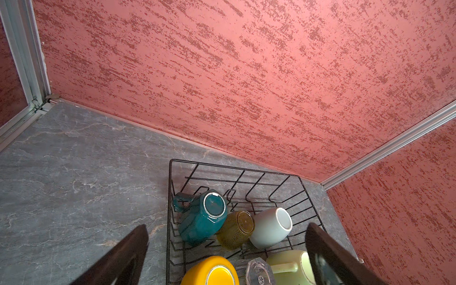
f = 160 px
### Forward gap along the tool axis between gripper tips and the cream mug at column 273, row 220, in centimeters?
20.2cm from the fingertips.

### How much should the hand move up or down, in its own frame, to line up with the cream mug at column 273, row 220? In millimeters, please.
In gripper coordinates, the vertical correction needed to align with the cream mug at column 273, row 220 is 246mm down.

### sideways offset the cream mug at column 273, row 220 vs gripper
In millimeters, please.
113mm to the right to line up with the cream mug at column 273, row 220.

